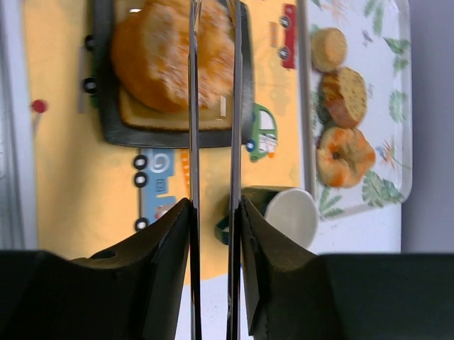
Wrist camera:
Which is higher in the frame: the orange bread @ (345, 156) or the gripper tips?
the orange bread @ (345, 156)

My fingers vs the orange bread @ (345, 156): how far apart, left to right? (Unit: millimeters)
208 right

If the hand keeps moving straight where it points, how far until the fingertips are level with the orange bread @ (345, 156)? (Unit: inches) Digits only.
9.6

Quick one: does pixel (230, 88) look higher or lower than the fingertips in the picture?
higher

